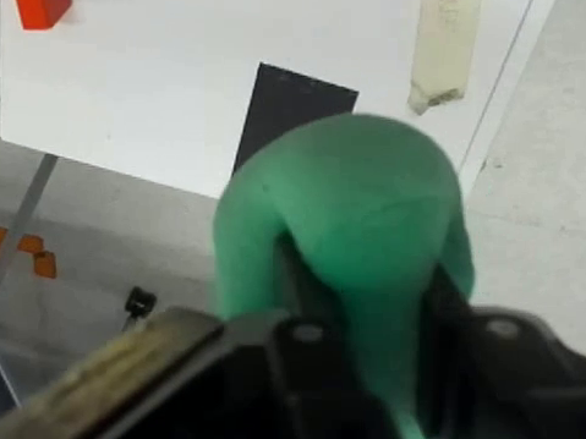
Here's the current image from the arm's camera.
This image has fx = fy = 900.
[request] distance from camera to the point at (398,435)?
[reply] It's about 99 mm away.
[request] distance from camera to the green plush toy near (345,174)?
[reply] It's about 161 mm away.
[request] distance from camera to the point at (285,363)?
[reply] It's about 120 mm away.
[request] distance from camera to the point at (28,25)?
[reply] It's about 397 mm away.
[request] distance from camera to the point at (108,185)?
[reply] It's about 1511 mm away.
